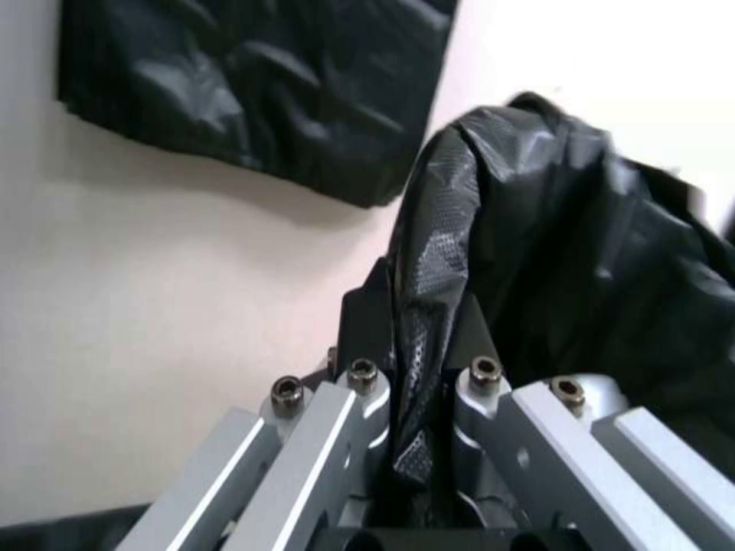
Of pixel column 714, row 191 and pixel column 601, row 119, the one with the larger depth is pixel column 714, row 191.
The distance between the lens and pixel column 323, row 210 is 440 millimetres.
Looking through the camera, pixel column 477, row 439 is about 92 millimetres away.
